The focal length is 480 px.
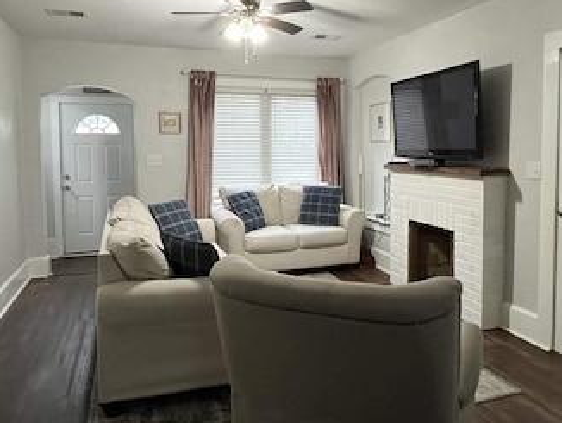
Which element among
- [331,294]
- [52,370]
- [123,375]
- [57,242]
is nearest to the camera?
[331,294]

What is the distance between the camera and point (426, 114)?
398cm

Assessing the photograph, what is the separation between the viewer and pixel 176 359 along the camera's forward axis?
8.31 ft

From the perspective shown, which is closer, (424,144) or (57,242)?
(424,144)

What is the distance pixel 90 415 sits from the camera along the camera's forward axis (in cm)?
251

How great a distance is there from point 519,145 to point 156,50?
3.82 meters

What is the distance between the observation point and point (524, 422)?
2.38 metres

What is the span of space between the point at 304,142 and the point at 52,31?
118 inches

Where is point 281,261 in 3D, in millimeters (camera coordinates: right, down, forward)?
(23, 498, 5022)

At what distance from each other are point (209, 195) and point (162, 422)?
3.29 metres

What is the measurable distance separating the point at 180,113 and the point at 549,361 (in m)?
4.21

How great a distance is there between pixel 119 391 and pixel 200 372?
0.40 m

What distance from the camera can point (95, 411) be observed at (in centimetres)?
253

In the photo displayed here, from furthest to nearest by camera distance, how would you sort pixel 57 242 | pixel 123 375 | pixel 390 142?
pixel 57 242, pixel 390 142, pixel 123 375

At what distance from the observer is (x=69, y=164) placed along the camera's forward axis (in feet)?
20.9

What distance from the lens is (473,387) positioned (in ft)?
5.34

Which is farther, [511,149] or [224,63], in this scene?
[224,63]

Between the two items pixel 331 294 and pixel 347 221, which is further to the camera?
pixel 347 221

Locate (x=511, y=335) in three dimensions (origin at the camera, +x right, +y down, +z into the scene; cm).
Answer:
(167, 88, 344)

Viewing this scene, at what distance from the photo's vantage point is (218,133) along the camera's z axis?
18.5ft

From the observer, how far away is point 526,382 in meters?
2.77

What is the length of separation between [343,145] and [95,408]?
14.1 feet

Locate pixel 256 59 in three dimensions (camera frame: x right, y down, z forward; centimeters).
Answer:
(-28, -182, 553)
